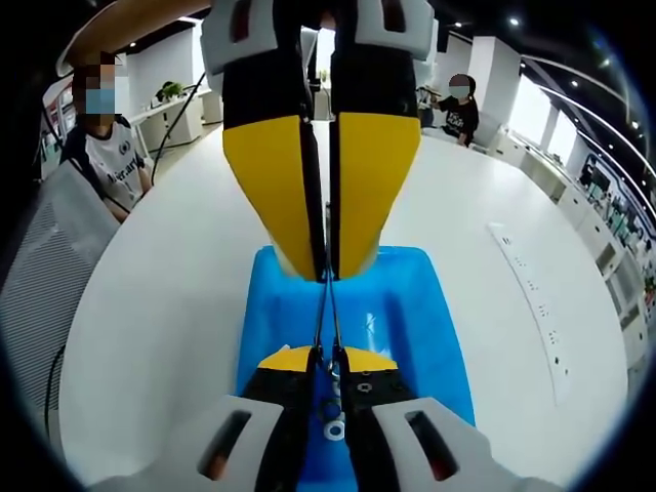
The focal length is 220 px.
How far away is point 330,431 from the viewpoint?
104 millimetres

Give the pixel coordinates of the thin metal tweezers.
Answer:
(333, 317)

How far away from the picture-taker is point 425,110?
1.717m

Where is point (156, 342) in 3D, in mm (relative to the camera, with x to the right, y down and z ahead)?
(-147, 78, 127)

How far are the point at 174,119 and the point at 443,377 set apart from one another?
3.652 metres

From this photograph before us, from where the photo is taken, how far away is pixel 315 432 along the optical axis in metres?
0.103

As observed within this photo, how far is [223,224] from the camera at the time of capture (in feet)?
0.747

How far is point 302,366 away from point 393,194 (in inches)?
3.01

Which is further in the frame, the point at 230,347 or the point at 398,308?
the point at 398,308

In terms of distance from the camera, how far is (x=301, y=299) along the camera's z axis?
17.2cm

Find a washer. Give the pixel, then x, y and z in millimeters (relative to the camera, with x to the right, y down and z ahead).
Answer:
[334, 427], at (3, 115, 106)

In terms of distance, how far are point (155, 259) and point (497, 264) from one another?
414 millimetres

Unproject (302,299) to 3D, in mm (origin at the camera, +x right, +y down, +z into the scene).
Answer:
(-22, 40, 172)

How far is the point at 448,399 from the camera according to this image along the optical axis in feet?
0.299

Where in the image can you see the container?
[436,328]

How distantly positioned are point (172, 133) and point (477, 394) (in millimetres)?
3785

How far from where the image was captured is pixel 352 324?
6.35 inches

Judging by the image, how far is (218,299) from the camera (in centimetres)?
16.5

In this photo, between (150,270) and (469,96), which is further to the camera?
(469,96)

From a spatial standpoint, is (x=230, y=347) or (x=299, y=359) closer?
(x=299, y=359)
